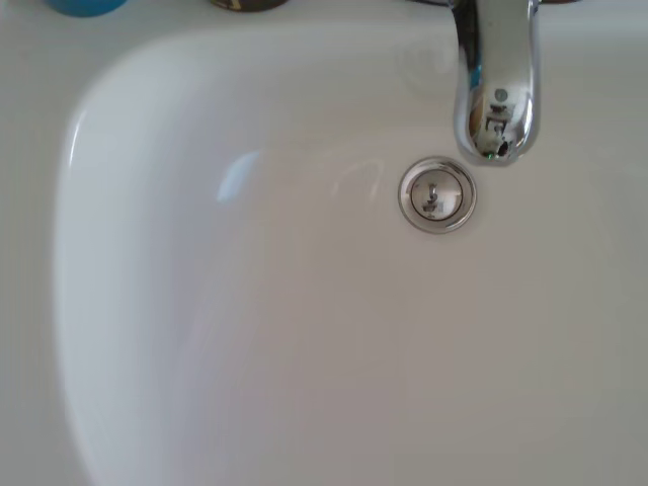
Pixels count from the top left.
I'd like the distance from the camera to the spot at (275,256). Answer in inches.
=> around 17.2 in
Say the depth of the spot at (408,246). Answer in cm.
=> around 43.6 cm
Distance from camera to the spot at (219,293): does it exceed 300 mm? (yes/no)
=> yes
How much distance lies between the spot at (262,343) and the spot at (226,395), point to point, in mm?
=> around 44 mm
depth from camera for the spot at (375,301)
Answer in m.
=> around 0.433 m
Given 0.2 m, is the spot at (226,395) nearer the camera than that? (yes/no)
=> no
